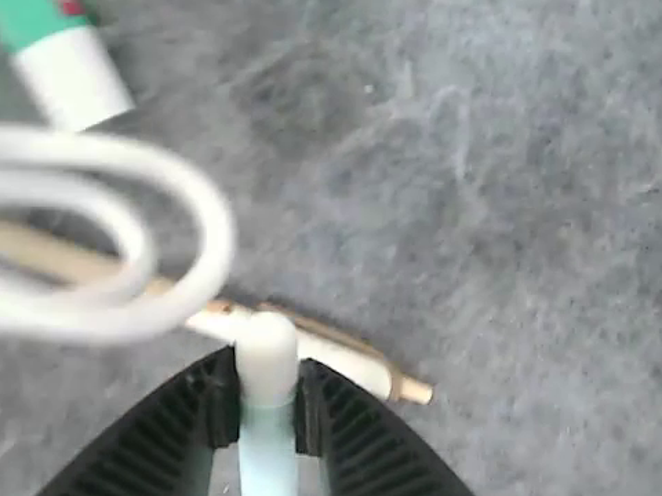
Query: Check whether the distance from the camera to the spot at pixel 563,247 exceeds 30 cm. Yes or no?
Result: no
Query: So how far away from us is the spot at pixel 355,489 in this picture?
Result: 9.4 cm
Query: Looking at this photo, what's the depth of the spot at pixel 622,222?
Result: 18.4 cm
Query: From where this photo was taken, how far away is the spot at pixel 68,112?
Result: 15.6 cm
